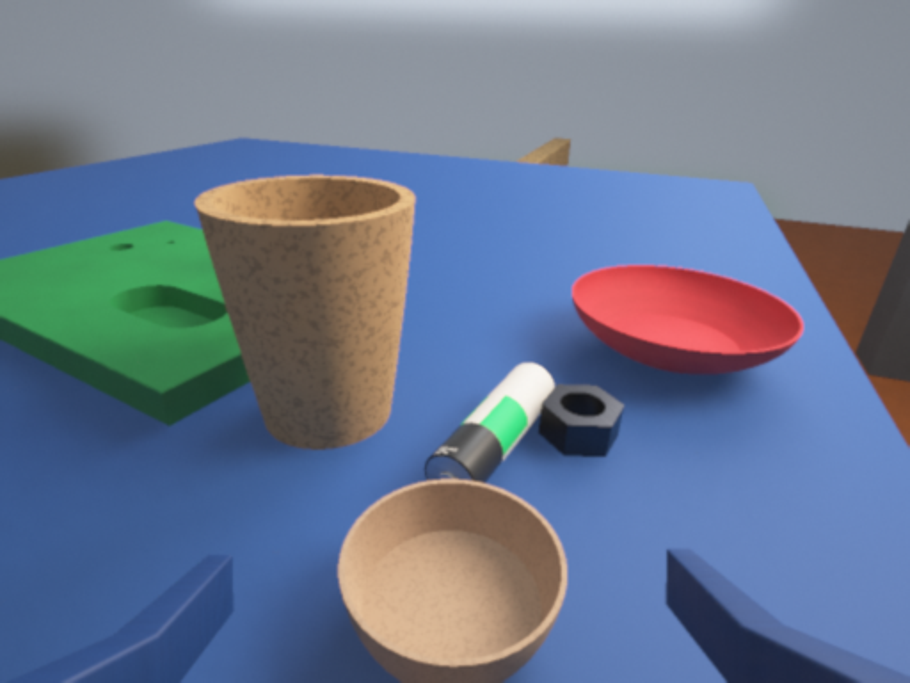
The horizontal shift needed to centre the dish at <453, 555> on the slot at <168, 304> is 20.0 centimeters.
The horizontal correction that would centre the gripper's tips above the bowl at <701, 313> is 18.8 centimeters.
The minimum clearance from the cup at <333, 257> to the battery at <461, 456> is 3.0 centimeters.
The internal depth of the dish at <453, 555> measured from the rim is 1.5 centimeters.
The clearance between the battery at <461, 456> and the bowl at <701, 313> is 3.6 centimeters.
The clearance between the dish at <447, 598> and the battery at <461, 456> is 0.9 centimeters.
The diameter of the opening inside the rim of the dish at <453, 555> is 5.0 centimeters.
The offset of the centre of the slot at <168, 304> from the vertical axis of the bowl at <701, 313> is 23.8 centimeters.
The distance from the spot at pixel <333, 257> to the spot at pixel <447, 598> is 9.4 centimeters.
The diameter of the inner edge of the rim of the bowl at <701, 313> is 9.6 centimeters.
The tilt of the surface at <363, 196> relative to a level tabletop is 85°.
